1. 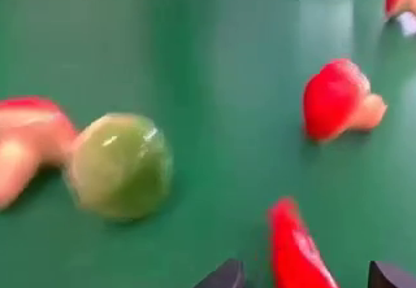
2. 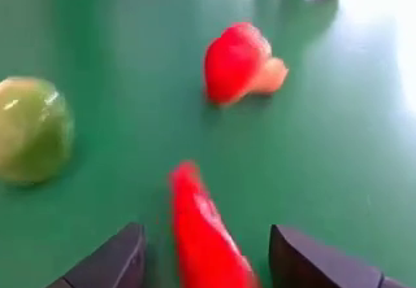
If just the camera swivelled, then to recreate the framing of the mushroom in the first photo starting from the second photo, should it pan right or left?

Left

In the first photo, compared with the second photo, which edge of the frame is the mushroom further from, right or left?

Left

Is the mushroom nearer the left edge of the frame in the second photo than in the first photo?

Yes

